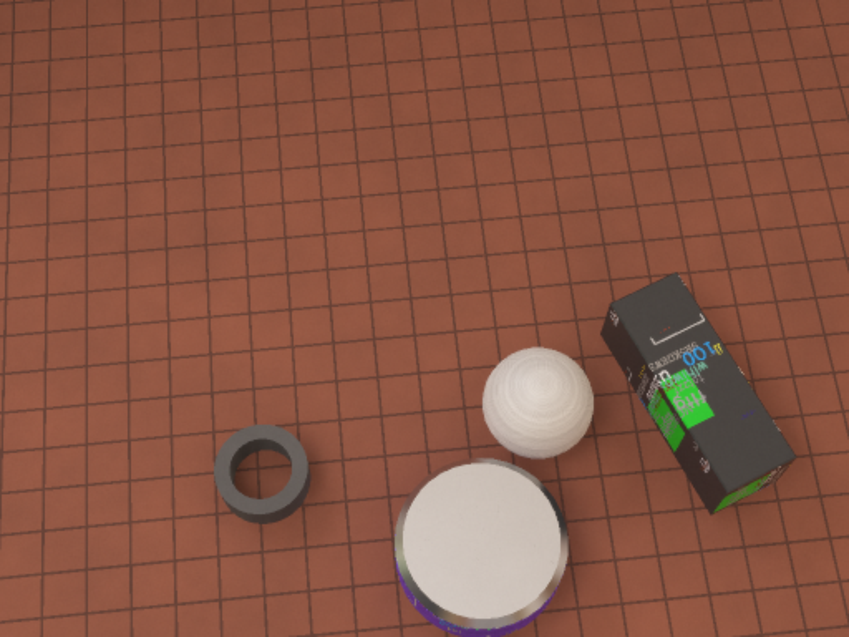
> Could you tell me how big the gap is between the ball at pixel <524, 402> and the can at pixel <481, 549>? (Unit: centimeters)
0.8cm.
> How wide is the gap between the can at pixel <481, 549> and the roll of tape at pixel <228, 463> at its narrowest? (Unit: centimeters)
5.2cm.
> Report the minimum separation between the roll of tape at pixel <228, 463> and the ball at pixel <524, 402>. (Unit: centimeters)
9.3cm.
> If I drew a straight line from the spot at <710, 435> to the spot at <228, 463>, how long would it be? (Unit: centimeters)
24.4cm.
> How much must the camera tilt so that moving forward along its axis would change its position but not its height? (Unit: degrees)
66°.
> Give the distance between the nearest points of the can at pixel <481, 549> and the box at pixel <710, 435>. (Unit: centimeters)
7.4cm.
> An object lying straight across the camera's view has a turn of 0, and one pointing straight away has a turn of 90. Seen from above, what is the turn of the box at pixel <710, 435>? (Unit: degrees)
63°.
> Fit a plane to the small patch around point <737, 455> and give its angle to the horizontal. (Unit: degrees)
0°.
